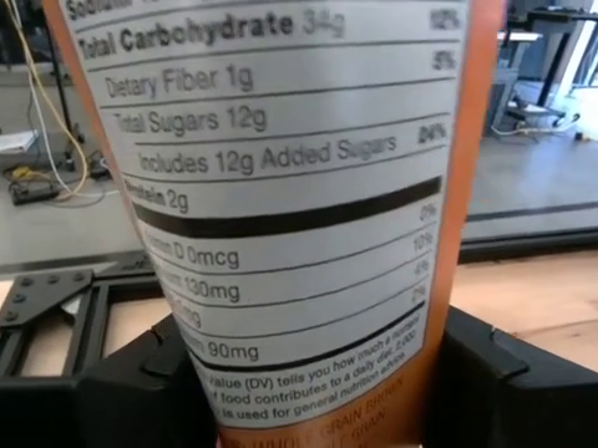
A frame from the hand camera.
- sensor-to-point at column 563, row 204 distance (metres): 2.68
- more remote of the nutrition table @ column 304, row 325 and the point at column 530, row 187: point at column 530, row 187
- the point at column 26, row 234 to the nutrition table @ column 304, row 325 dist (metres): 2.37
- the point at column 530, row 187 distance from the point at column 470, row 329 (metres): 3.25
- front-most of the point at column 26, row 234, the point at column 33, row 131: point at column 26, row 234
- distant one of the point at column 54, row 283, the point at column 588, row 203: point at column 588, row 203
